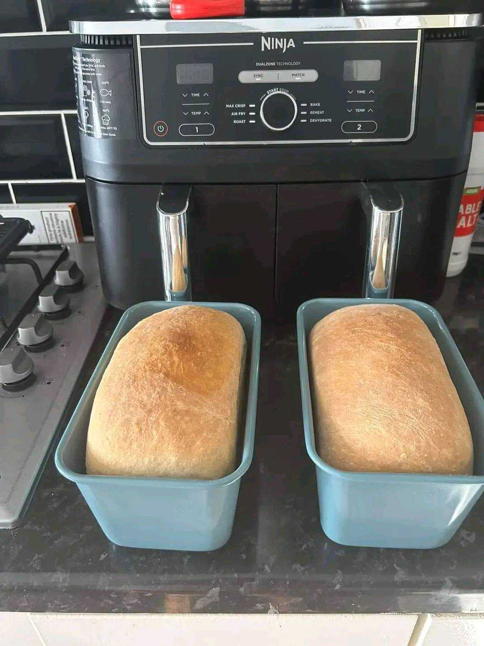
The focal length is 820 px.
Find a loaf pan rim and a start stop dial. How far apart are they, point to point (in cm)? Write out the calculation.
Loaf pan rim: at (172, 480), depth ≈ 60.6 cm
Start stop dial: at (279, 110), depth ≈ 78.4 cm
Gap in the image plane ≈ 33.0 cm
Depth gap = 78.4 − 60.6 = 17.8 cm
Distance = √(gap in the image plane² + depth gap²) = √(33.0² + 17.8²) = 37.5 cm
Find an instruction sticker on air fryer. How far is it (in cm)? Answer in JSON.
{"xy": [102, 92], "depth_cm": 78.4}
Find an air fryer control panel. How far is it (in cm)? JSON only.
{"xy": [278, 88], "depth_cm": 77.7}
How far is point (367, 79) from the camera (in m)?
0.774
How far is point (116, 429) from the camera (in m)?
0.642
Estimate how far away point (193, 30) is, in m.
0.756
